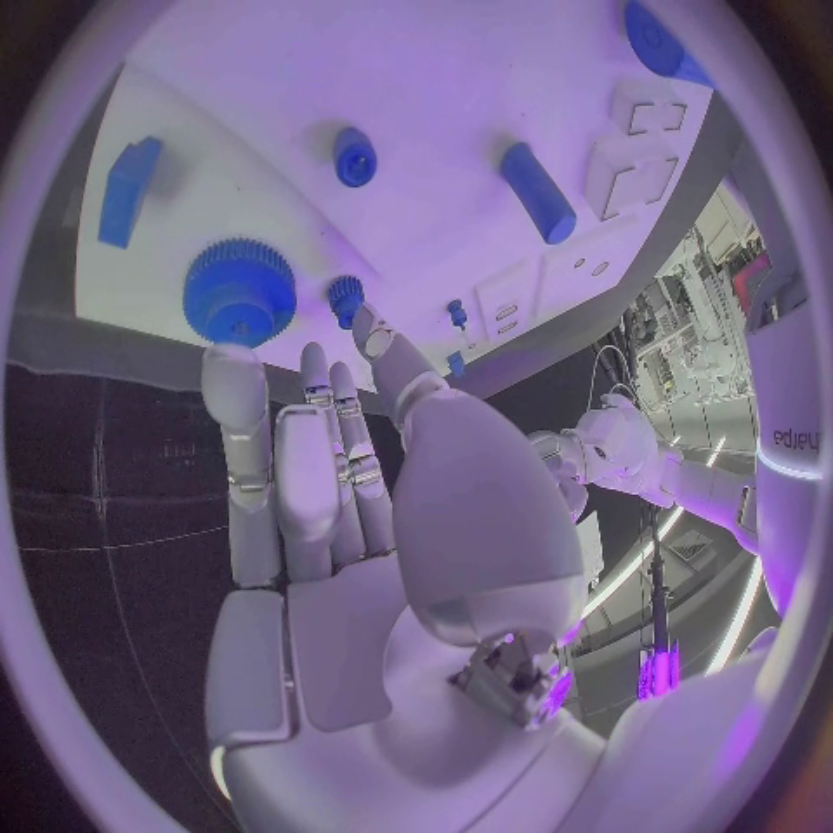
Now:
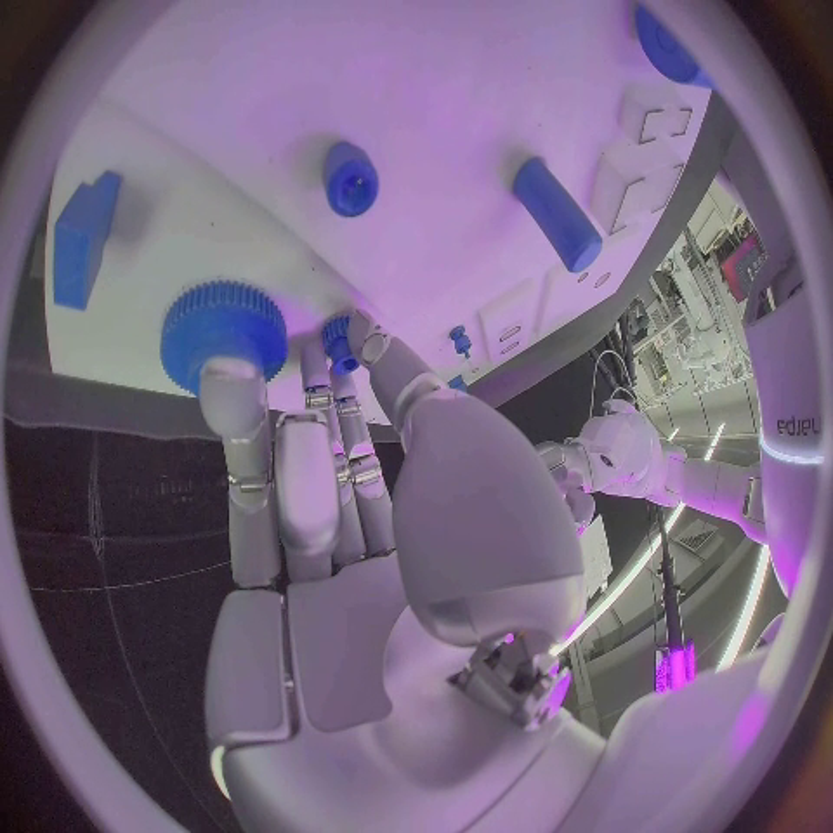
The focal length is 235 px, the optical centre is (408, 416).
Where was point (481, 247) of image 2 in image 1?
[473, 223]
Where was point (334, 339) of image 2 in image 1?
[337, 298]
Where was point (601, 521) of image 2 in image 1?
[595, 518]
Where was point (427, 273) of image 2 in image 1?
[423, 243]
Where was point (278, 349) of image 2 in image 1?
[288, 301]
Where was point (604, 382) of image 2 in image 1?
[605, 377]
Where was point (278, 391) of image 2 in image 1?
[284, 347]
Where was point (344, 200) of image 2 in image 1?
[349, 173]
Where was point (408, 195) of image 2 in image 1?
[405, 172]
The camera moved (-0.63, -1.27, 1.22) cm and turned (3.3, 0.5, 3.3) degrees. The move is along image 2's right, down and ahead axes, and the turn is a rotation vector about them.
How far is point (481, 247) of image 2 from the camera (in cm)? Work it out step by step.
In image 1: (473, 223)
Lens distortion: too large to triangulate
Depth ~ 10.0 cm
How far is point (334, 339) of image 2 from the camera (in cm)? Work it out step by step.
In image 1: (337, 298)
Lens distortion: too large to triangulate
Depth ~ 11.9 cm
